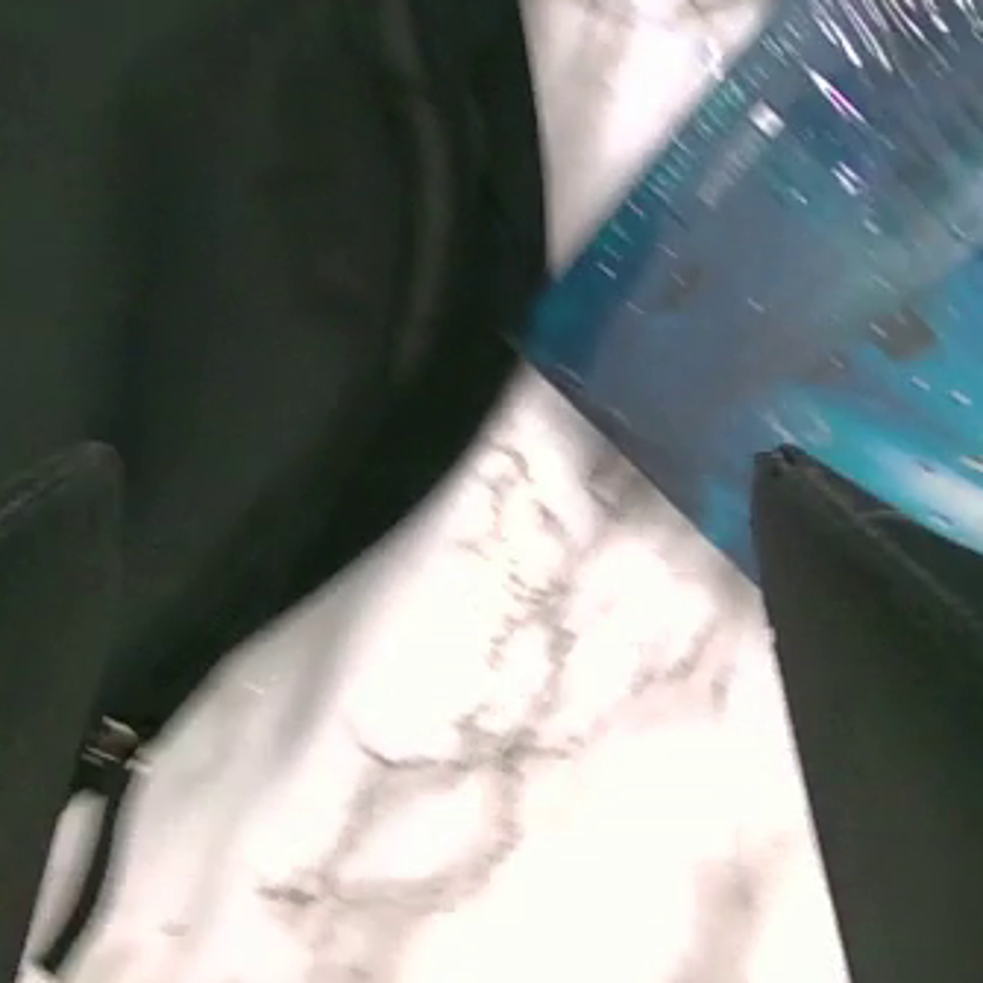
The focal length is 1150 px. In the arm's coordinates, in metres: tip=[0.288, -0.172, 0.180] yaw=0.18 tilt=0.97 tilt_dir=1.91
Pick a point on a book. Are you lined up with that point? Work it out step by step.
Book: pixel (949, 256)
Going straight down, the gripper lands at: (611, 445)
Error right in the picture ~ 0.079 m
Error up in the picture ~ 0.038 m
Picture right, in the arm's axes = (cos(yaw), sin(yaw)) = (cos(0.18), sin(0.18)) = (0.984, 0.179)
Picture up, in the arm's axes = (-sin(yaw), cos(yaw)) = (-0.179, 0.984)
Move = error right * picture right + error up * picture up = 0.079 * (0.984, 0.179) + 0.038 * (-0.179, 0.984) = (0.071, 0.052) m
Target = tip + move = (0.288, -0.172) + (0.071, 0.052) = (0.359, -0.120) m
Distance to move = sqrt(0.071**2 + 0.052**2) = 0.088 m
Lined up (within 0.02 m)? 0.088 >= 0.02, so no
